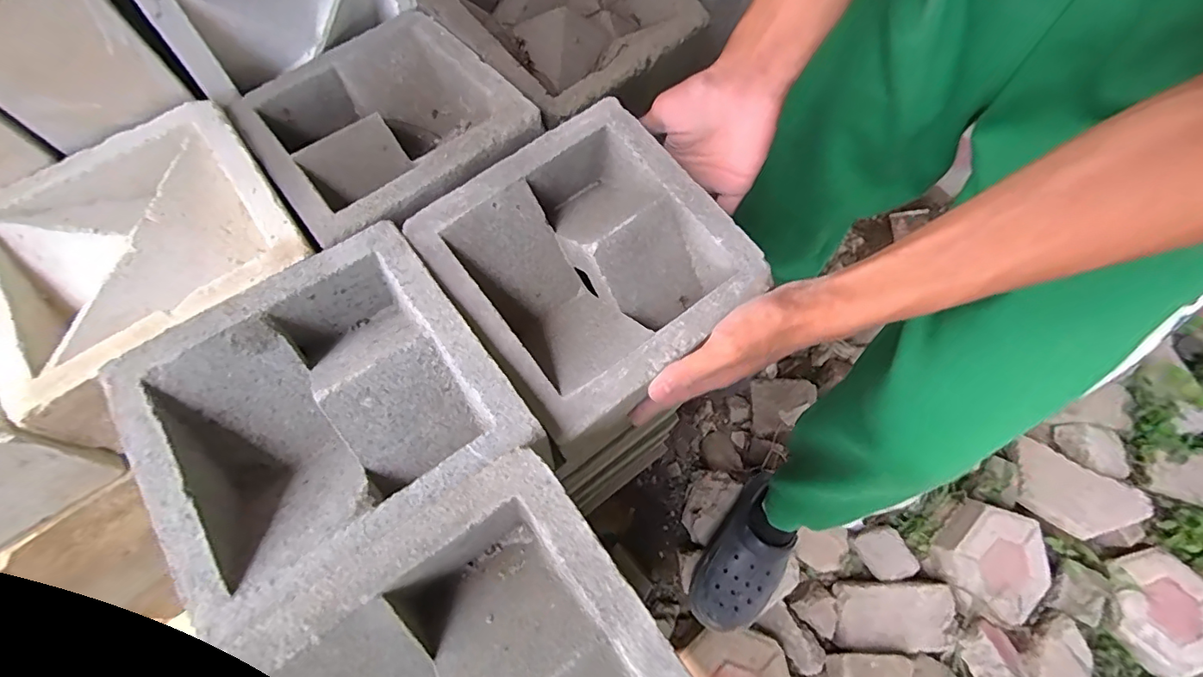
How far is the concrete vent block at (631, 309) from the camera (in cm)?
40.2
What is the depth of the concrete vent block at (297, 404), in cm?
33.5
